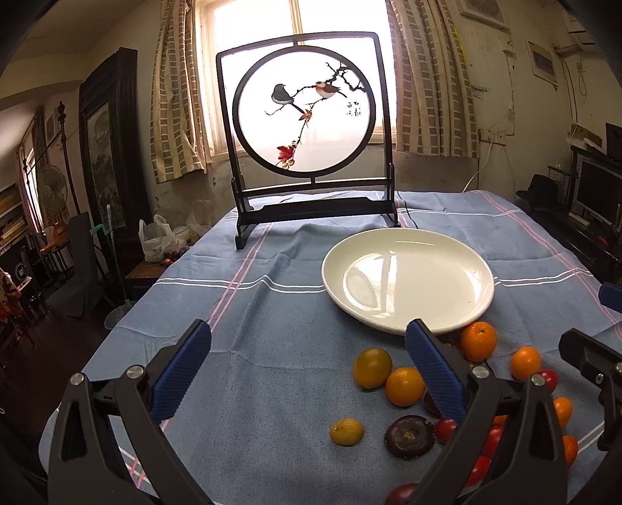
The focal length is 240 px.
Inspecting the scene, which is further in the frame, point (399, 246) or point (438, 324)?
point (399, 246)

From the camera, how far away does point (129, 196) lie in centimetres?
112.5

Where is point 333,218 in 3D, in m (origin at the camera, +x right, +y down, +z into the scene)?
(0.064, -0.090, 0.582)

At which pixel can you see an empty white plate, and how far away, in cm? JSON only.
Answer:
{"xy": [408, 279], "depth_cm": 33.4}

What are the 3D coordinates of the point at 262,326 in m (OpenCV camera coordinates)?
(-0.056, 0.089, 0.290)

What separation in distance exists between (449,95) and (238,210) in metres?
1.02

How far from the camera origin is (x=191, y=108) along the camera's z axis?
96.9 centimetres

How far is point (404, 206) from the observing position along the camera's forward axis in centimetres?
60.8

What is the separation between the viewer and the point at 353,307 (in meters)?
0.29

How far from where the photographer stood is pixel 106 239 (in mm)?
1252

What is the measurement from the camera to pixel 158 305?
0.34 metres

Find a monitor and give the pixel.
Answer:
[595, 194]

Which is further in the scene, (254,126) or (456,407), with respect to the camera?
(254,126)

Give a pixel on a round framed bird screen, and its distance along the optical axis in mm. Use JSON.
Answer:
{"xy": [307, 128], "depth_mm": 450}

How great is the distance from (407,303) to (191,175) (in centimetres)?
137.8

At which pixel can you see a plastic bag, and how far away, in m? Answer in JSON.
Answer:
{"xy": [156, 237], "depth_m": 1.091}

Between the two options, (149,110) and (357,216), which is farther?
(149,110)

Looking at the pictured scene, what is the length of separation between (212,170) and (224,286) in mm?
1083

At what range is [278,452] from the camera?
0.495 feet

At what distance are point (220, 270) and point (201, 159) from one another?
991 mm

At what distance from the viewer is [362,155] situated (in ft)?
3.61
